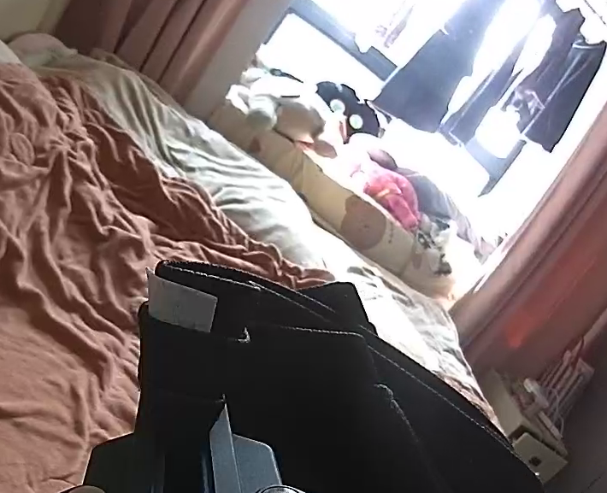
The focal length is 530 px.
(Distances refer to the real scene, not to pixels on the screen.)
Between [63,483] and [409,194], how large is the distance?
175.7cm

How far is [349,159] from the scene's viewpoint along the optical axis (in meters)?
2.006

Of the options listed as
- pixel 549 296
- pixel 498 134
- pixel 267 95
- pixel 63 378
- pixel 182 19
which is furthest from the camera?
pixel 498 134

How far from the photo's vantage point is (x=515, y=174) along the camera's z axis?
268.5 centimetres

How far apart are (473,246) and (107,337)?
186.6 centimetres

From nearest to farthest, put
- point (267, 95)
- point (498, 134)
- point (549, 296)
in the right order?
point (267, 95)
point (549, 296)
point (498, 134)

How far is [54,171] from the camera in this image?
671 mm

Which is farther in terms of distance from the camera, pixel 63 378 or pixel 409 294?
pixel 409 294

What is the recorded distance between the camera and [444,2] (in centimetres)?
214.3

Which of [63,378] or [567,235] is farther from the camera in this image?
[567,235]

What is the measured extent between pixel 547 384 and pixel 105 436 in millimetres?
2026

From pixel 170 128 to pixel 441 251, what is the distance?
1.180 meters

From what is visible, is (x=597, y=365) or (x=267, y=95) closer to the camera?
(x=267, y=95)

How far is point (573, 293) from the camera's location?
79.38 inches

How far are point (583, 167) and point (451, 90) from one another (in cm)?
67.3

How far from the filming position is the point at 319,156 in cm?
183.2

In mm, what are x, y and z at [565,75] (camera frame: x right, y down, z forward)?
(1243, -760, 2106)

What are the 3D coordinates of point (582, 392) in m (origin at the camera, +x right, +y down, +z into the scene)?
(1.261, 0.606, 2.008)

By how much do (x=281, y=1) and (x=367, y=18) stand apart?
84.8 cm

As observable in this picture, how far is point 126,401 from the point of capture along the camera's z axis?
0.553 metres

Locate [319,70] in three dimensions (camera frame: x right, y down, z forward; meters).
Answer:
(0.100, -0.817, 2.362)

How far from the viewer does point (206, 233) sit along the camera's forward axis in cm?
101.6

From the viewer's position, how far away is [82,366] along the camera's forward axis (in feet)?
1.788
